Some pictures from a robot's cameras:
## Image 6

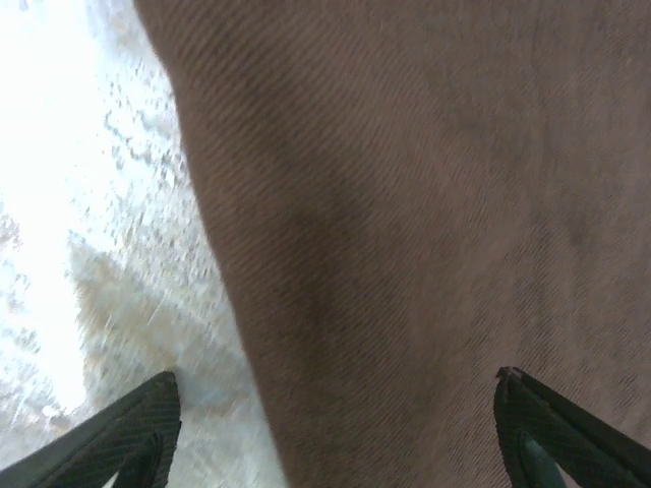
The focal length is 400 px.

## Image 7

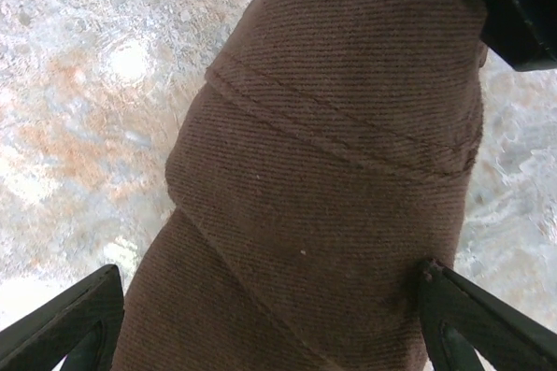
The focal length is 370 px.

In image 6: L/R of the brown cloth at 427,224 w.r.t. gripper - right
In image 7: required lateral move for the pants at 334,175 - right
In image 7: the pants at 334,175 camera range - 92 mm
